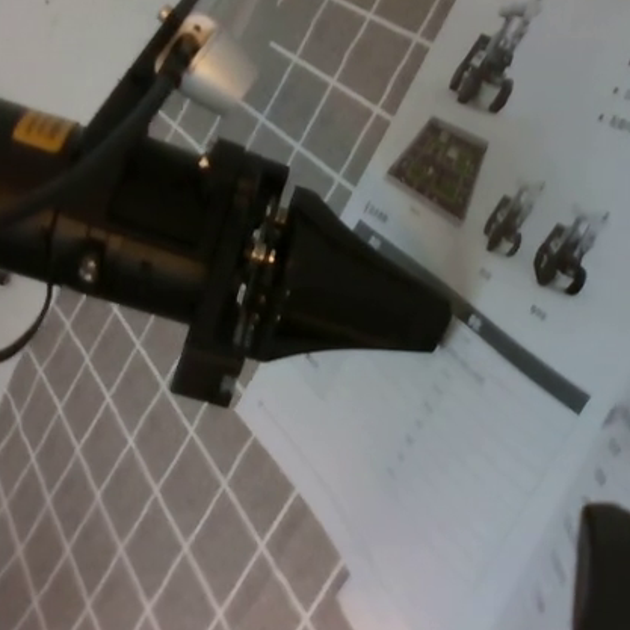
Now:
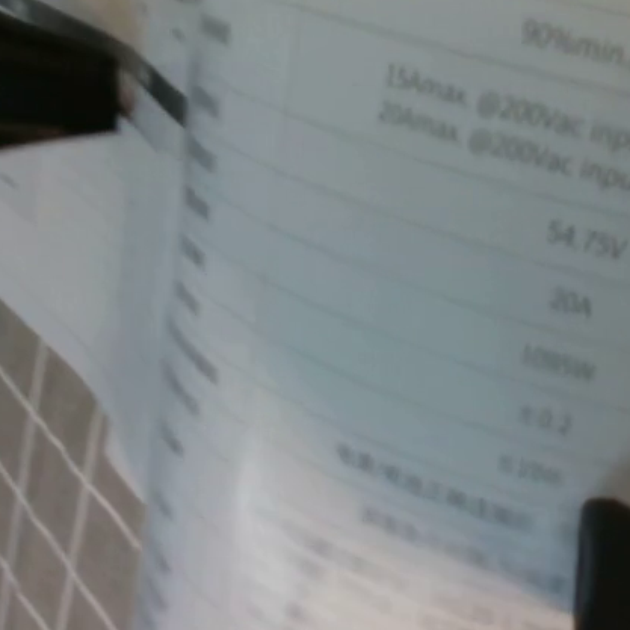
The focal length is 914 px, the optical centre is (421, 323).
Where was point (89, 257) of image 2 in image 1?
[371, 438]
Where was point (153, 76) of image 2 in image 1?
[485, 324]
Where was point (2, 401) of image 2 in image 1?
[230, 529]
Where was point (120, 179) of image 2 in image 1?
[423, 388]
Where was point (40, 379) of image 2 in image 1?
[280, 521]
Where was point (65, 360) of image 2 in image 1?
[315, 512]
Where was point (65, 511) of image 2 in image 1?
out of view
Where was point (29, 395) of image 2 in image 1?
[265, 531]
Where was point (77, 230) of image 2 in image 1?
[365, 414]
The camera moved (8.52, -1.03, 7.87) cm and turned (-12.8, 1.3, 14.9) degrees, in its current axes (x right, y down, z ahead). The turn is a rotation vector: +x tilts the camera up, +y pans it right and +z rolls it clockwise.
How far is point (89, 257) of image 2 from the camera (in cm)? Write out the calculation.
Match in image 1: (371, 438)
Lens distortion: small
Corrected for the turn = (371, 438) rotated by (12.8, -1.3, -14.9) degrees = (355, 247)
Parallax in x = 355 - 89 = 266 px
Pixels from centre = 355 - 421 = -66 px
Depth = (focal length * move right - pixels from centre * move ahead) / parallax = (914 * 8.52 - (-66) * 7.87) / 266 = (7787.28 - (-519.42)) / 266 = 8306.7 / 266 = 31.2 cm
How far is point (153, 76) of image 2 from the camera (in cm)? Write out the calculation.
Match in image 1: (485, 324)
Lens distortion: small
Corrected for the turn = (485, 324) rotated by (12.8, -1.3, -14.9) degrees = (437, 104)
Parallax in x = 437 - 153 = 284 px
Pixels from centre = 437 - 421 = 16 px
Depth = (focal length * move right - pixels from centre * move ahead) / parallax = (914 * 8.52 - 16 * 7.87) / 284 = (7787.28 - 125.92) / 284 = 7661.36 / 284 = 27.0 cm
